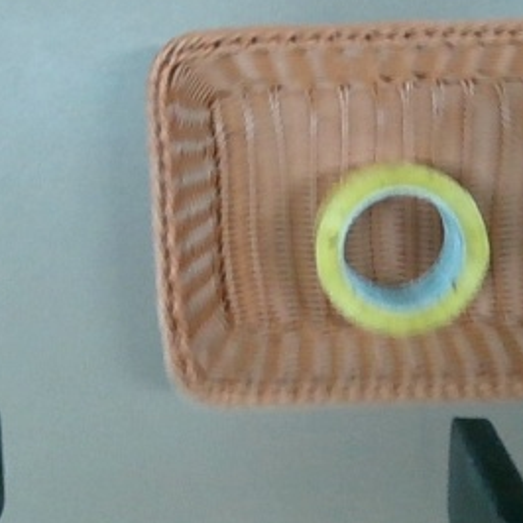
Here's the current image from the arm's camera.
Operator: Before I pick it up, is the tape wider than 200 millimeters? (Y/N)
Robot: N.
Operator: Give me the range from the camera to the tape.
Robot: 551 millimeters from the camera.
